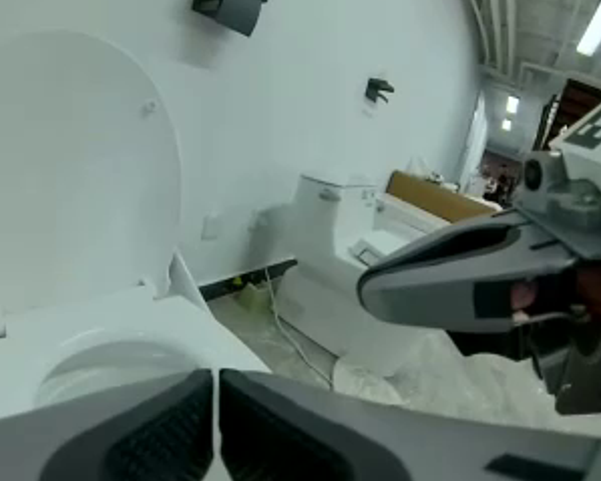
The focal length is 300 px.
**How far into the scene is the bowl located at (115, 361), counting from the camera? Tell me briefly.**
It's 0.393 m away.

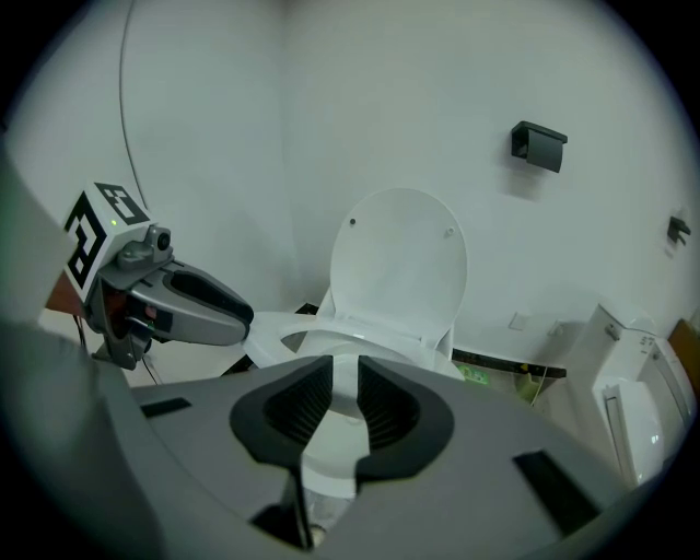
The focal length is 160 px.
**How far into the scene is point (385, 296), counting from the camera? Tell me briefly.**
It's 0.463 m away.

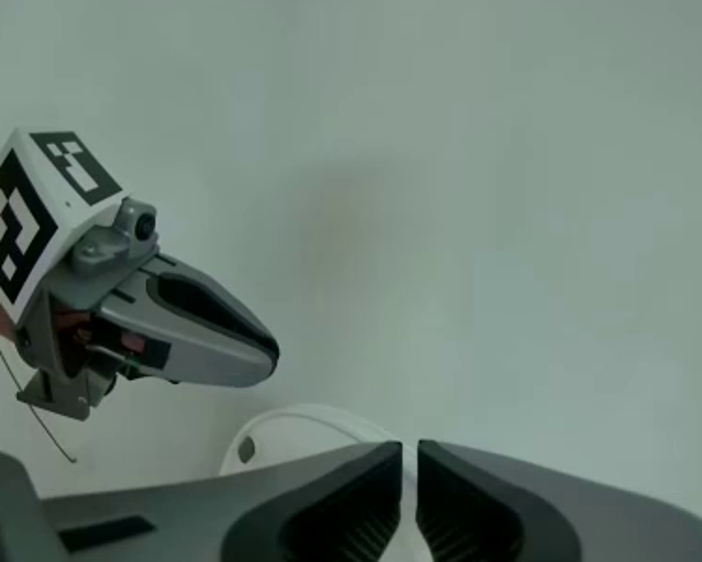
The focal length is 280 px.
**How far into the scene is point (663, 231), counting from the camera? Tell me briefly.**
It's 0.194 m away.

